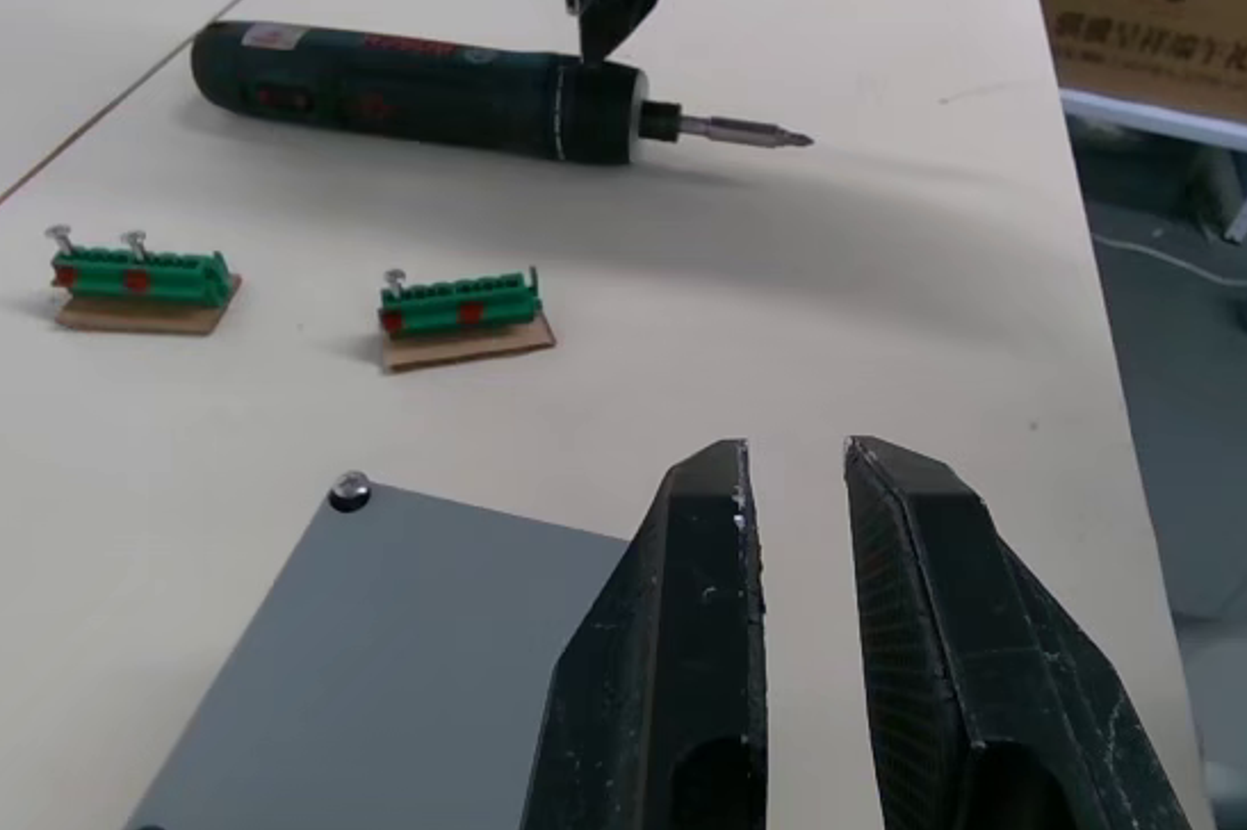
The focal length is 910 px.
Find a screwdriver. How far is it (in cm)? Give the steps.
Location: (400, 87)
Opposite edges: (193, 56), (810, 142)
Span in pixels = sqrt((810 - 193)**2 + (142 - 56)**2) = 623 px
Actual span ~ 22.8 cm
Distance = focal length * actual span / span in pixels = 910 * 22.8 / 623 = 33.3 cm
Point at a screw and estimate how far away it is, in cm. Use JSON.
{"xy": [349, 498], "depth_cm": 17.1}
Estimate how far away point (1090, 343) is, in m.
0.317
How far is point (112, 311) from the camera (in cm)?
26.5
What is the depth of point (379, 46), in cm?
32.5
